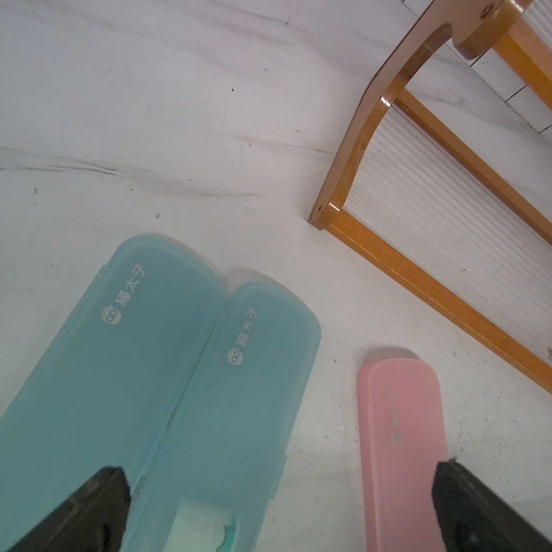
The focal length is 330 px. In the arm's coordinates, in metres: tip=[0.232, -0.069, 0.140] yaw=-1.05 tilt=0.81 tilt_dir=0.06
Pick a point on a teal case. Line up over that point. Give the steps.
Teal case: at (85, 419)
Spot straight below the gripper: (189, 427)
Gap right in the picture: about -0.055 m
Gap up in the picture: about 0.007 m
Picture right, in the arm's axes = (cos(yaw), sin(yaw)) = (cos(-1.05), sin(-1.05)) = (0.498, -0.867)
Picture up, in the arm's axes = (-sin(yaw), cos(yaw)) = (0.867, 0.498)
Move = gap right * picture right + gap up * picture up = -0.055 * (0.498, -0.867) + 0.007 * (0.867, 0.498) = (-0.021, 0.051) m
New position = tip + move = (0.232, -0.069) + (-0.021, 0.051) = (0.211, -0.018) m
Distance to move = sqrt((-0.021)^2 + 0.051^2) = 0.055 m
Lined up before the move (within 0.02 m)? 0.055 >= 0.02, so no
